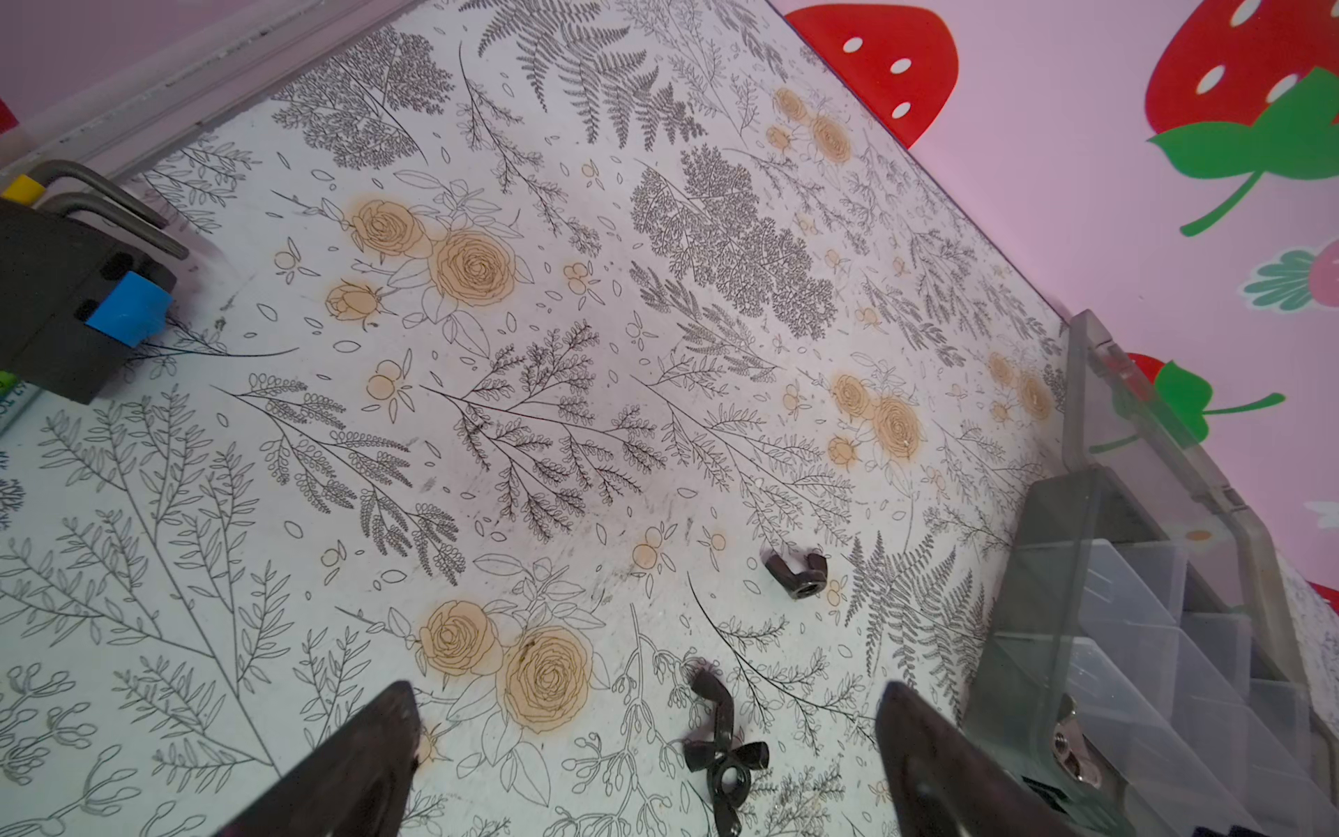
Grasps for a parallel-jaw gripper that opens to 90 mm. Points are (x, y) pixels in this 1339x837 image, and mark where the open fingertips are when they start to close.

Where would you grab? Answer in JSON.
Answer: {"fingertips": [[780, 619], [804, 538]]}

